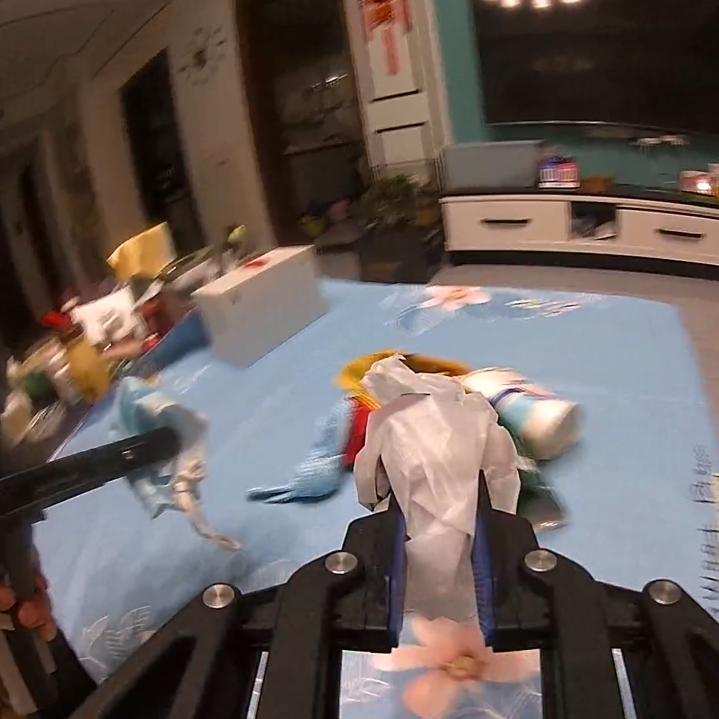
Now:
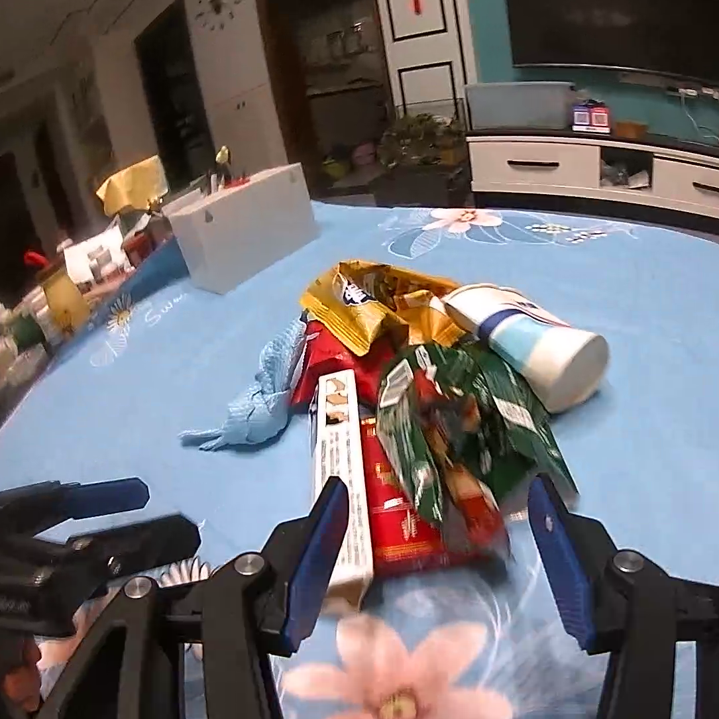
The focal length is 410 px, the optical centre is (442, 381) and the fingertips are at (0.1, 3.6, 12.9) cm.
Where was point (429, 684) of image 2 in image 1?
[480, 647]
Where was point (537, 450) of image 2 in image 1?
[535, 486]
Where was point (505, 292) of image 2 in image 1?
[505, 373]
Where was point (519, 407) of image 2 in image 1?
[522, 458]
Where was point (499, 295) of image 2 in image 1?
[502, 377]
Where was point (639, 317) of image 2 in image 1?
[608, 379]
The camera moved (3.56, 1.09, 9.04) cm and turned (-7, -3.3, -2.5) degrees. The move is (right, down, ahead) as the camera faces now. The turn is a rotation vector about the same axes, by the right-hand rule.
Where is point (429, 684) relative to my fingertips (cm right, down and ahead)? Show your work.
Match in image 1: (480, 647)
Lens distortion: large, but it has little effect on this depth
With the camera's turn undone = (480, 647) rotated by (7, 3.3, 2.5) degrees = (491, 584)
Shift in y = 584 − 684 = -100 px
Pixels from centre = 584 − 381 = 203 px
Depth = (focal length × move down − pixels from centre × move ahead) ÷ shift = (410 × 1.09 − 203 × 9.04) ÷ (-100) = (446.9 − 1835.12) ÷ (-100) = -1388.22 ÷ (-100) = 13.9 cm
Right of the camera ≈ -0.6 cm
Down from the camera ≈ 12.9 cm
Offset = (right, down, depth) − fingertips = (-0.6, 12.9, 13.9) − (0.1, 3.6, 12.9) = (-0.7, 9.3, 1.0) cm
Is that point where the fingertips would close? no
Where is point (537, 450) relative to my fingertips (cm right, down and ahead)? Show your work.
Match in image 1: (535, 486)
Lens distortion: too large to triangulate
Depth by eye ≈ 17.8 cm
Right of the camera = (x − centre x) × depth ÷ focal length = (537 − 442) × 17.8 ÷ 410 = 4.1 cm
Down from the camera = (y − centre y) × depth ÷ focal length = (450 − 381) × 17.8 ÷ 410 = 3.0 cm
Offset = (right, down, depth) − fingertips = (4.1, 3.0, 17.8) − (0.1, 3.6, 12.9) = (4.0, -0.6, 4.9) cm
Is that point where the fingertips would close? no
